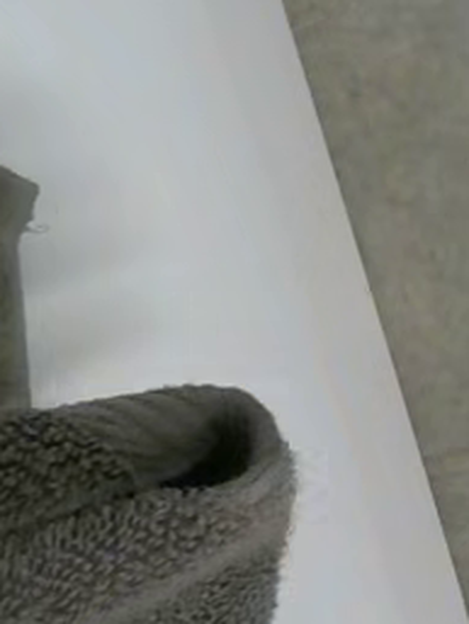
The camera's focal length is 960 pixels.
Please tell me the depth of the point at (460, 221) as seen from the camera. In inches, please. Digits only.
26.2
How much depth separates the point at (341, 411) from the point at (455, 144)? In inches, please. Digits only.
3.7
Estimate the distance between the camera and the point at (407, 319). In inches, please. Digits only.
27.2
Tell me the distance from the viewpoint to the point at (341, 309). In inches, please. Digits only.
24.5
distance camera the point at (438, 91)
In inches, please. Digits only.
25.8
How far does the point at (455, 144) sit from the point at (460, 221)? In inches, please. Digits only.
2.0
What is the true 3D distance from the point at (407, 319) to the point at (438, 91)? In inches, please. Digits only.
6.2
